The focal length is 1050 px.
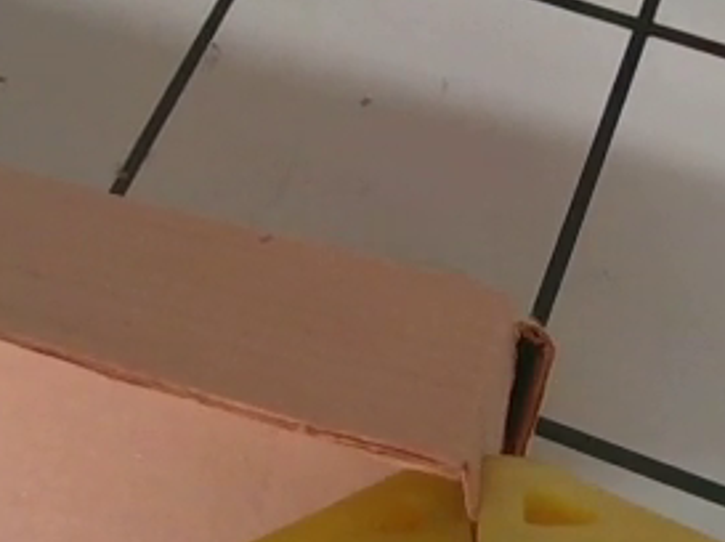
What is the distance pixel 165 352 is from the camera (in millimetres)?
95

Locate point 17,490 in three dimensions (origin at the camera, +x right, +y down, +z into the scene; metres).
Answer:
(-0.034, 0.021, 0.110)

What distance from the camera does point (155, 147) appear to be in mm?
248

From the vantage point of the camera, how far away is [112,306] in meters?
0.101

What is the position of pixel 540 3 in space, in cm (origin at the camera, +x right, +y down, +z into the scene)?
(4.4, -6.6, 25.2)

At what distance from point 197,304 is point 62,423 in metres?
0.016

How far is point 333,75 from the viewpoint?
0.250 metres

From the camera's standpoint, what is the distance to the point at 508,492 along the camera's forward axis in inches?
3.36

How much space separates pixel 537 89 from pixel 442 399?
6.48 inches

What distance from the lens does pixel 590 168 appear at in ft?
0.775

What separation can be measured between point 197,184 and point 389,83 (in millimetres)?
50

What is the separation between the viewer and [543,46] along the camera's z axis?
0.814ft

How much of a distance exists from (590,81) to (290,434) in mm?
175

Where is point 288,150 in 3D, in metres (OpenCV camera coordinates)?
(-0.017, -0.028, 0.245)

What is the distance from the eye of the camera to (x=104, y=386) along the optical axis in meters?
0.095

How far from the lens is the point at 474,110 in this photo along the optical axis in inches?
9.61
